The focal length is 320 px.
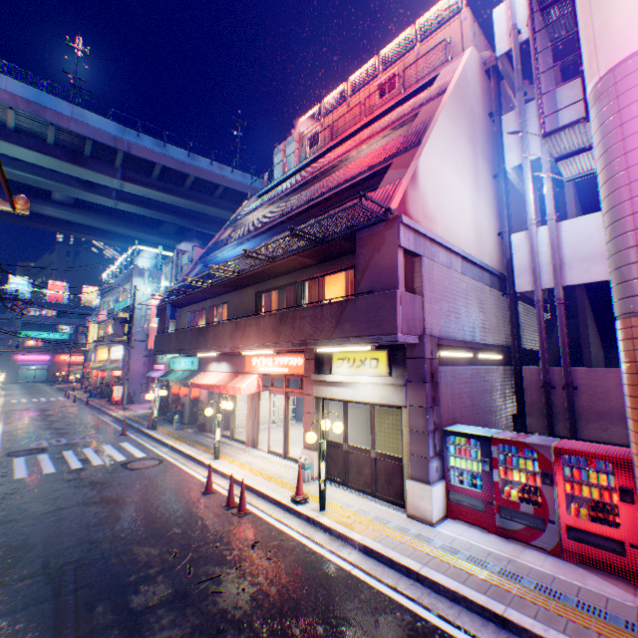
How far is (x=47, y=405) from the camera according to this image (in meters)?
29.0

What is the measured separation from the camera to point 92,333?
39875 mm

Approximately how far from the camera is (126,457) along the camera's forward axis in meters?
13.2

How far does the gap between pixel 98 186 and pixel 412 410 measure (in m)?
44.7

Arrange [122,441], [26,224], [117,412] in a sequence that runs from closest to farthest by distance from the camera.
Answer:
[122,441], [117,412], [26,224]

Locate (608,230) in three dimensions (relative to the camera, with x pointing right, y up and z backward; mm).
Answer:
(5344, 1628, -5887)

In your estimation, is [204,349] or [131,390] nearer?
[204,349]

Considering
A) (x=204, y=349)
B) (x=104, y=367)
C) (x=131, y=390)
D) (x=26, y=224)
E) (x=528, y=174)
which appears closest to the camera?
(x=528, y=174)

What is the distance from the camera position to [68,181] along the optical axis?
35.7 metres

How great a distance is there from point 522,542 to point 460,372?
4155 mm

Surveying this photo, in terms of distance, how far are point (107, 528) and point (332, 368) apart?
6.87 metres

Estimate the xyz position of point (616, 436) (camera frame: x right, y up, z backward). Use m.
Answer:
(8.22, -3.24, -8.81)

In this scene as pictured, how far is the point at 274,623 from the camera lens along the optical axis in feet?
15.7

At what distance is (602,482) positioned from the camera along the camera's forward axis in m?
5.86

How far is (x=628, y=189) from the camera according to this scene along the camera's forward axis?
18.0ft

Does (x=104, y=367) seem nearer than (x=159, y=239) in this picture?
Yes

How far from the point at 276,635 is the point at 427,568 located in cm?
282

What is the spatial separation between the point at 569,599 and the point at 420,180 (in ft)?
30.1

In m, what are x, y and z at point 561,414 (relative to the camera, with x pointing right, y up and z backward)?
(7.41, -2.91, -9.73)

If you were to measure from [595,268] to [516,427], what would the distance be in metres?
6.01

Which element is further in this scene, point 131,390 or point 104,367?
point 104,367

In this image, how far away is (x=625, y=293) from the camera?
5.51 meters

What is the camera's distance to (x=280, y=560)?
632cm
